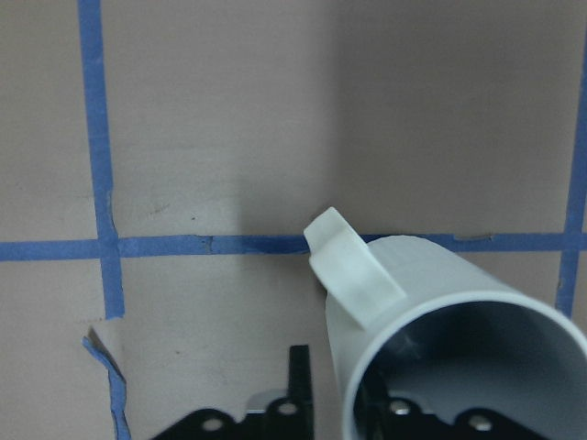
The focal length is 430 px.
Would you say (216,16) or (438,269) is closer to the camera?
(438,269)

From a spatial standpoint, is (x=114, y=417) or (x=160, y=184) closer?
(x=160, y=184)

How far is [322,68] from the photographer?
0.667ft

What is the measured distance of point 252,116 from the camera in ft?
0.675

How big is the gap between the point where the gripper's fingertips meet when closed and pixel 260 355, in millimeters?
76

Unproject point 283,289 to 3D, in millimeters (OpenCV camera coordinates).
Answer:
(-6, 35, 222)

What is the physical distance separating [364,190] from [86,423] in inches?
7.67

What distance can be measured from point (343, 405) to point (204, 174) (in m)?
0.124

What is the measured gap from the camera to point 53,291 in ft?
0.710

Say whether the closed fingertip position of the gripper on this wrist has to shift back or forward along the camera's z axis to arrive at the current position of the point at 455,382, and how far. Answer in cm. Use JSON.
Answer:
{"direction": "forward", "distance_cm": 3.6}

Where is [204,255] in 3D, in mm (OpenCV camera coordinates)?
(-46, 17, 217)

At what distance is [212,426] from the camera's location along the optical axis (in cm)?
10.4

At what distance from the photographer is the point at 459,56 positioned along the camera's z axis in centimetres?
20.5

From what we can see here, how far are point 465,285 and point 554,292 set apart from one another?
126 mm

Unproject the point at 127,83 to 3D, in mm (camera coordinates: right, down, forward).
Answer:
(-80, -65, 200)

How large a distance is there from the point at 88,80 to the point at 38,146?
4.0cm

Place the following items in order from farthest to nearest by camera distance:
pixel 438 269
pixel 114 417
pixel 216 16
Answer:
1. pixel 114 417
2. pixel 216 16
3. pixel 438 269

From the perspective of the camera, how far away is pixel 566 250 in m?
0.225

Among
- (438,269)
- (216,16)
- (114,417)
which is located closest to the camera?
(438,269)

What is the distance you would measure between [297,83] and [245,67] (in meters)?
0.026

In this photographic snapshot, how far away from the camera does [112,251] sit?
0.703ft

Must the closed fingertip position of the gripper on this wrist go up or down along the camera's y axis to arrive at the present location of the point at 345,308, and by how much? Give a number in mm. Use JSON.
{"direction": "up", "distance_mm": 29}

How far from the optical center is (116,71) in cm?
19.9

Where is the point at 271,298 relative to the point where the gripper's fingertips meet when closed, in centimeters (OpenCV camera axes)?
(-2.5, -1.7, 6.2)

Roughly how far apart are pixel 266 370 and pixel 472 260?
12.4 centimetres

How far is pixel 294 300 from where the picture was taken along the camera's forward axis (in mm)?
223

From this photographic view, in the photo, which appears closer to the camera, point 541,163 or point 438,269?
point 438,269
